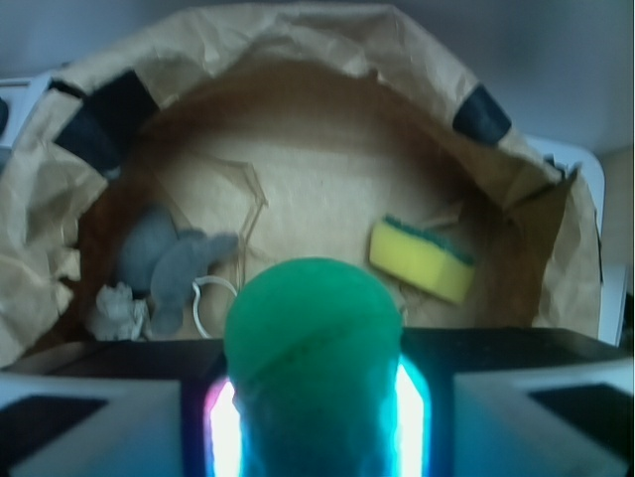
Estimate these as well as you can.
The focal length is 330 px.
Depth-wise, the surface at (571, 242) or the surface at (422, 216): which comes first?
the surface at (571, 242)
Give the 3D distance separating the surface at (334, 236) and the surface at (243, 115). Give it in m.
0.096m
How far does the camera sit from the surface at (243, 115), in m?
0.206m
Estimate depth: the surface at (334, 236). Give it in m.
0.214m
At what distance from the camera does the surface at (330, 241) appear, in m?
0.214m
Need depth of the surface at (607, 282) from the camera. Give it in m.
0.228m
Say how far the surface at (488, 208) is from the surface at (422, 216). Give it in m.
0.048m
